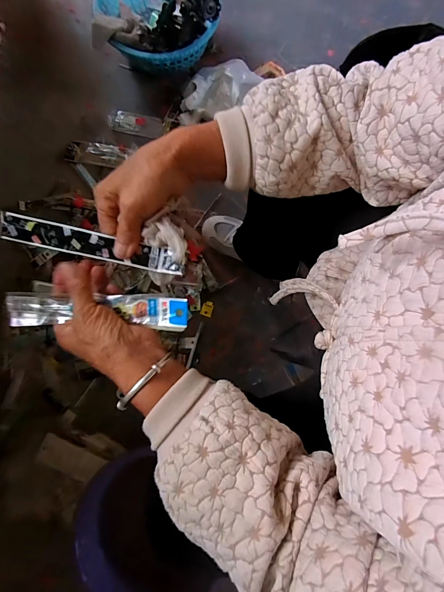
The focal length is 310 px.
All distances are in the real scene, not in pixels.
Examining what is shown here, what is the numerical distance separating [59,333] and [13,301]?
0.193ft

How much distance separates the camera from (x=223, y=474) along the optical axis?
224mm

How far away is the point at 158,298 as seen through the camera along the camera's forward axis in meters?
0.28

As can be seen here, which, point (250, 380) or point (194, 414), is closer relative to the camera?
point (194, 414)

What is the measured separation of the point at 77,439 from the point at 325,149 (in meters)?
0.76

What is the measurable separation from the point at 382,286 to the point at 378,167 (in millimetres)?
114

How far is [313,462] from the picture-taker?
0.25 m

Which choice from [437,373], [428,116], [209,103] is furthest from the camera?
[209,103]

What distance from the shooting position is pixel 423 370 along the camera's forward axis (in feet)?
0.51

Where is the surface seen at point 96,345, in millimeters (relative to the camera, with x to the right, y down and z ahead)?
(-104, 40, 258)

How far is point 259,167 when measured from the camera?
0.900ft

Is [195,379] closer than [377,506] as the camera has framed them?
No

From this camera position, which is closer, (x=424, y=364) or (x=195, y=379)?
(x=424, y=364)

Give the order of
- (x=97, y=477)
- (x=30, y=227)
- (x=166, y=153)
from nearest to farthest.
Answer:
(x=166, y=153) < (x=30, y=227) < (x=97, y=477)

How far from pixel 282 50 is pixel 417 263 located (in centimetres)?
102.1

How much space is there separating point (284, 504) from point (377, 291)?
0.17m

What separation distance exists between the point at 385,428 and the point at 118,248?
0.25m

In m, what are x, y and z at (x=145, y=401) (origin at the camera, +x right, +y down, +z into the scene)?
(-0.063, 0.086, 0.258)

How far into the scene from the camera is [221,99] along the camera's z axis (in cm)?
83.2

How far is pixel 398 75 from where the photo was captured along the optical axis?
22.6 centimetres

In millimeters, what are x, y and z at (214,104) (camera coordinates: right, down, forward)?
(-20, -534, 822)

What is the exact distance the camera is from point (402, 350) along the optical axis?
0.17 meters

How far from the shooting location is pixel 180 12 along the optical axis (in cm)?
79.3
